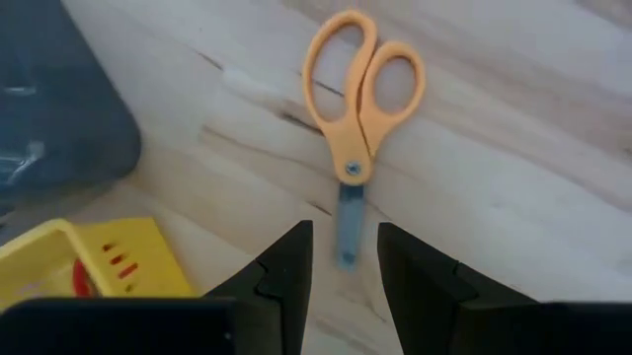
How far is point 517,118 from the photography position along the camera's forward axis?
14.5 centimetres

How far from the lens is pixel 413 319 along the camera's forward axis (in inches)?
2.97

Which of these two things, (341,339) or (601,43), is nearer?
(601,43)

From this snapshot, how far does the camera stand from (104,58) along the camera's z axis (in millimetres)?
174

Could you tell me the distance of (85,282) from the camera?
0.197 m

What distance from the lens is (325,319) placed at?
18.2cm

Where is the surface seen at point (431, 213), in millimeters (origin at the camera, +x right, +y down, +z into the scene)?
(57, 17, 160)

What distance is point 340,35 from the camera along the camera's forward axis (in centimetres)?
15.1

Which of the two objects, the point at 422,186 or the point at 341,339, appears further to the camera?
the point at 341,339

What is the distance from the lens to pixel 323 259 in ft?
0.575

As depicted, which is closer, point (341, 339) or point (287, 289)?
point (287, 289)

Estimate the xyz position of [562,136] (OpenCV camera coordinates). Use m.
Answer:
(0.111, -0.019, 0.144)

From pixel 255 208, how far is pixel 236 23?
96mm

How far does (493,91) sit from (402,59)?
0.043 meters

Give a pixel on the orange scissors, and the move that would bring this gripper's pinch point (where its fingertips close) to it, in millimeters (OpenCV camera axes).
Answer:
(357, 128), offset (9, -43, 43)

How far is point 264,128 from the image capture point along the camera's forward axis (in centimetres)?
16.6

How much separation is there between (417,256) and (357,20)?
115 mm

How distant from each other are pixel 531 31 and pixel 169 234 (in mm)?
211
